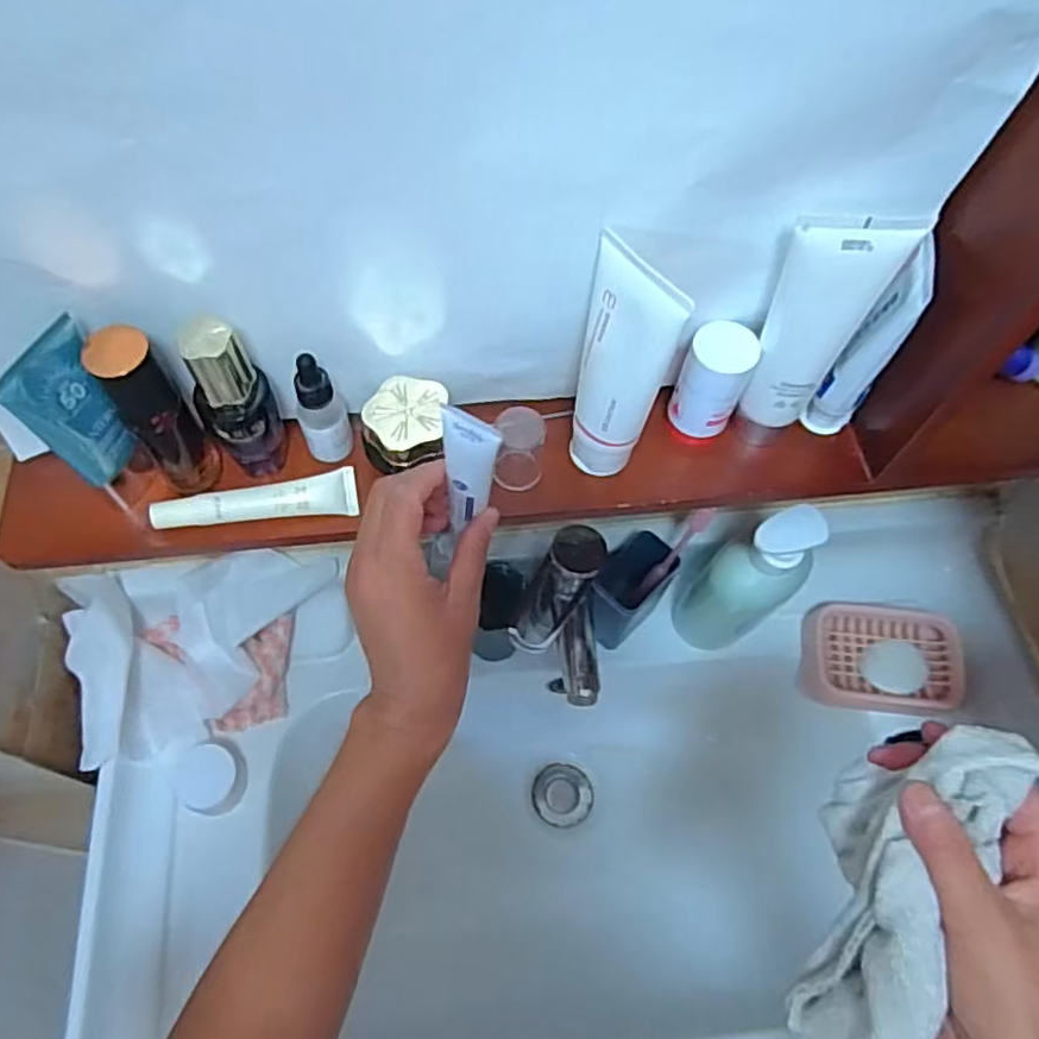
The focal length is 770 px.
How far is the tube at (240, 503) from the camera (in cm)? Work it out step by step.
Endpoints: (150, 505), (357, 491)
Real size ≈ 12.4 cm
Size in pixels = √((357 − 150)² + (505 − 491)²) = 207 px
Depth = focal length × real size / size in pixels = 770 × 12.4 / 207 = 46.1 cm
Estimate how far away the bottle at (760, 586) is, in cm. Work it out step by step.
Endpoints: (678, 635), (824, 515)
Real size ≈ 15.6 cm
Size in pixels = √((824 − 678)² + (635 − 515)²) = 189 px
Depth = focal length × real size / size in pixels = 770 × 15.6 / 189 = 63.6 cm
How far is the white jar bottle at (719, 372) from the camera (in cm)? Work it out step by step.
Endpoints: (736, 322), (687, 437)
Real size ≈ 7.3 cm
Size in pixels = √((736 − 687)² + (437 − 322)²) = 125 px
Depth = focal length × real size / size in pixels = 770 × 7.3 / 125 = 45.0 cm
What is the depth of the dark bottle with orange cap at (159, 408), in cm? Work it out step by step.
Endpoints: (100, 328), (213, 488)
Real size ≈ 10.8 cm
Size in pixels = √((213 − 100)² + (488 − 328)²) = 196 px
Depth = focal length × real size / size in pixels = 770 × 10.8 / 196 = 42.4 cm
